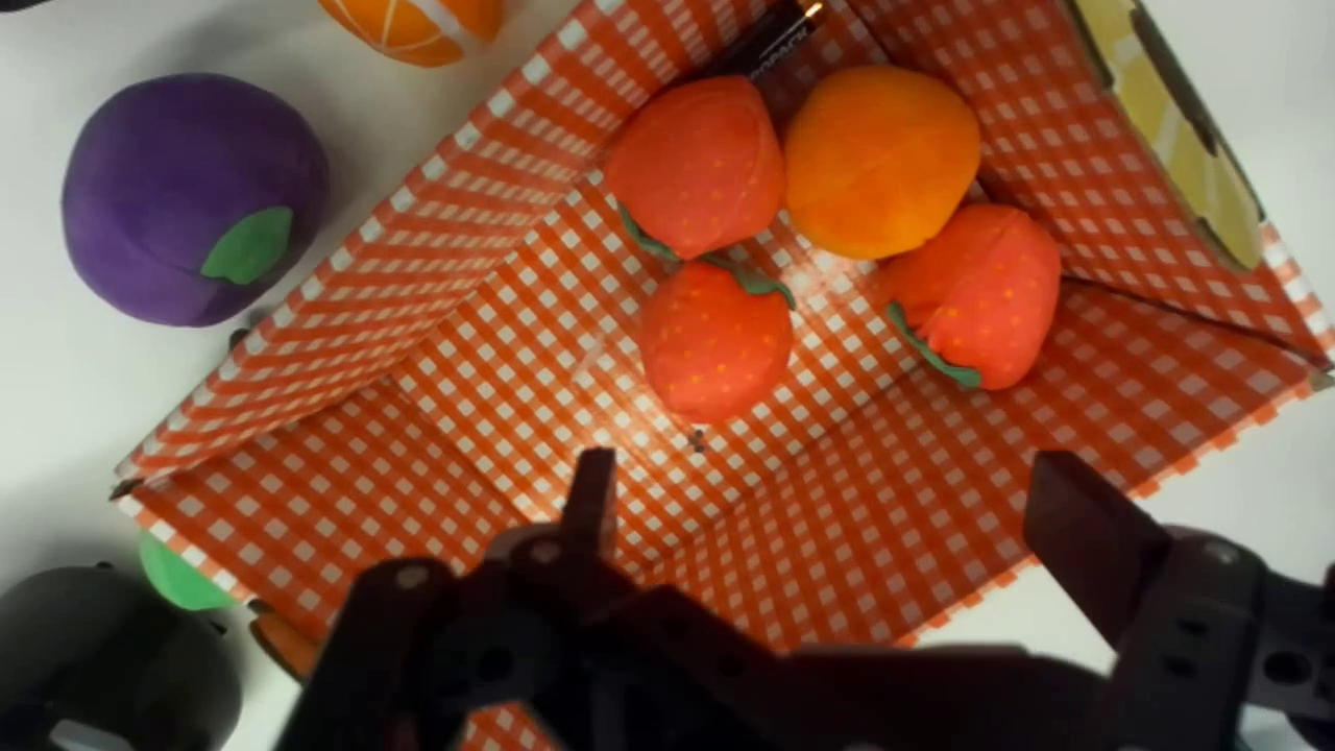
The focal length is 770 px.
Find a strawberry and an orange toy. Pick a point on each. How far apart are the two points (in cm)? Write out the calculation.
Strawberry: pixel (715, 326), depth ~ 23.2 cm
Orange toy: pixel (882, 131), depth ~ 21.4 cm
Offset in the image plane ~ 7.0 cm
Depth offset = 23.2 - 21.4 = 1.8 cm
Distance = sqrt(offset in the image plane**2 + depth offset**2) = sqrt(7.0**2 + 1.8**2) = 7.2 cm
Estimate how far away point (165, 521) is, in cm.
21.3
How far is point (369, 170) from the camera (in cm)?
27.0
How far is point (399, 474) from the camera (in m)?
0.273
